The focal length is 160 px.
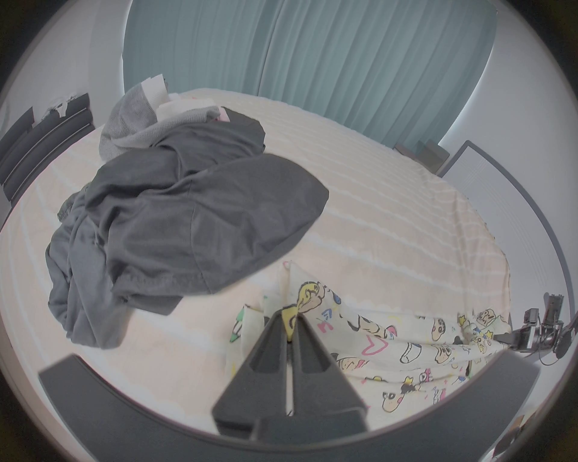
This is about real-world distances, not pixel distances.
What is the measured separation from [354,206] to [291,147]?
23.2 centimetres

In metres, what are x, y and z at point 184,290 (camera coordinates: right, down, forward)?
(-0.079, 0.045, 0.100)

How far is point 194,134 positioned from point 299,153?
0.863 ft

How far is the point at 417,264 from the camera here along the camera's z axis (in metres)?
0.249

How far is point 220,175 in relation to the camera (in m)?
0.158

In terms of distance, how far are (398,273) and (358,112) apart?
4.538 feet

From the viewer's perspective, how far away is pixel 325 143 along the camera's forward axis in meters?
0.496

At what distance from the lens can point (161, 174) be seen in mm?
133

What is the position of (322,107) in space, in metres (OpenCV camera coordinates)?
(0.278, -1.010, 1.055)

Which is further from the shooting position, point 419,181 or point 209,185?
point 419,181

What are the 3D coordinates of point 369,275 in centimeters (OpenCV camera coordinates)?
(11.5, 6.4, 20.2)

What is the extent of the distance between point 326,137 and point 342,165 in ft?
0.786

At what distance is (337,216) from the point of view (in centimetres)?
26.1

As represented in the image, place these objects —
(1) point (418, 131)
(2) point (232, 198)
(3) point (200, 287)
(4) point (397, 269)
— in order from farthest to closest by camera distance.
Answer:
(1) point (418, 131) → (4) point (397, 269) → (2) point (232, 198) → (3) point (200, 287)

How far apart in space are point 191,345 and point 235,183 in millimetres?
172

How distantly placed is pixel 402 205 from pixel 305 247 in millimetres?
364

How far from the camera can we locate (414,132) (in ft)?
3.387

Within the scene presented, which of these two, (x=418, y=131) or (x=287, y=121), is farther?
(x=418, y=131)

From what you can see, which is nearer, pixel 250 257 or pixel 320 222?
pixel 250 257

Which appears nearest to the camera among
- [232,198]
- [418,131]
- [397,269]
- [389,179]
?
[232,198]

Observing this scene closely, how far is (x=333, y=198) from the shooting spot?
0.291m

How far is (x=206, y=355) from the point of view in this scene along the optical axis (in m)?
0.105

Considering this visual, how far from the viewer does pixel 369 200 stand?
1.088 feet
